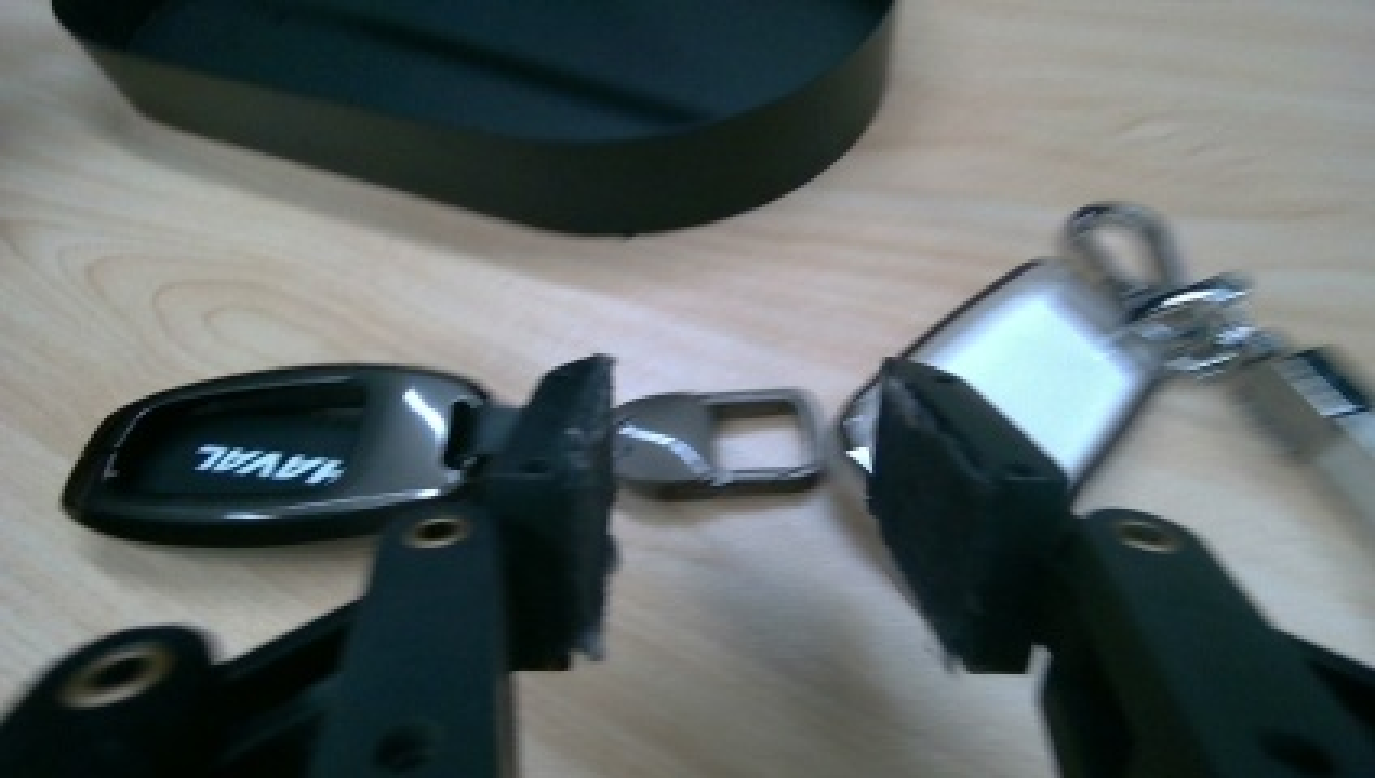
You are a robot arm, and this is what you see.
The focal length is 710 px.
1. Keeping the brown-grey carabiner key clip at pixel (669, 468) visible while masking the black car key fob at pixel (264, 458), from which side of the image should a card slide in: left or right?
left
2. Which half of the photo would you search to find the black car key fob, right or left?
left
